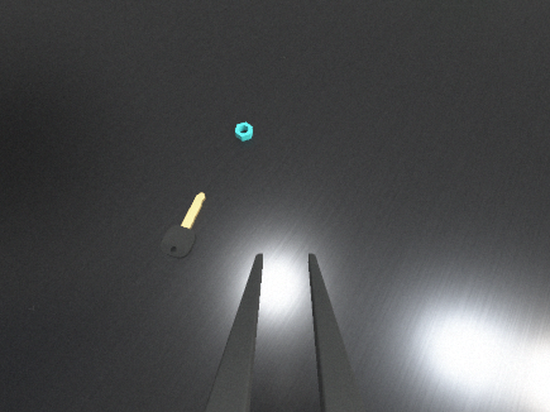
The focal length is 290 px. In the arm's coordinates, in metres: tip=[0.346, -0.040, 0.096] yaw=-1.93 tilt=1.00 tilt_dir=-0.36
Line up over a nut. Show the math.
Nut: pixel (242, 128)
Spot straight below the gripper: (285, 271)
Error right in the picture ≈ -0.037 m
Error up in the picture ≈ 0.116 m
Picture right, in the arm's axes = (cos(yaw), sin(yaw)) = (cos(-1.93), sin(-1.93)) = (-0.352, -0.936)
Picture up, in the arm's axes = (-sin(yaw), cos(yaw)) = (0.936, -0.352)
Move = error right × picture right + error up × picture up = -0.037 × (-0.352, -0.936) + 0.116 × (0.936, -0.352) = (0.122, -0.006) m
Goal = tip + move = (0.346, -0.040) + (0.122, -0.006) = (0.468, -0.046) m
Distance to move = √(0.122² + (-0.006)²) = 0.122 m
Lined up before moving (within 0.02 m)? 0.122 ≥ 0.02, so no
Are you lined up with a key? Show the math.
Key: pixel (182, 233)
Spot straight below the gripper: (285, 271)
Error right in the picture ≈ -0.071 m
Error up in the picture ≈ 0.026 m
Picture right, in the arm's axes = (cos(yaw), sin(yaw)) = (cos(-1.93), sin(-1.93)) = (-0.352, -0.936)
Picture up, in the arm's axes = (-sin(yaw), cos(yaw)) = (0.936, -0.352)
Move = error right × picture right + error up × picture up = -0.071 × (-0.352, -0.936) + 0.026 × (0.936, -0.352) = (0.049, 0.057) m
Goal = tip + move = (0.346, -0.040) + (0.049, 0.057) = (0.395, 0.017) m
Distance to move = √(0.049² + 0.057²) = 0.075 m
Lined up (within 0.02 m)? 0.075 ≥ 0.02, so no
